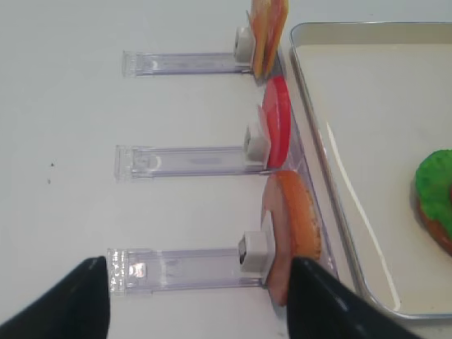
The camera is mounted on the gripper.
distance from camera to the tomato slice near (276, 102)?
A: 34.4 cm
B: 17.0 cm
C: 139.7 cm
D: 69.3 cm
A
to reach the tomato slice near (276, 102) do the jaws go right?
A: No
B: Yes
B
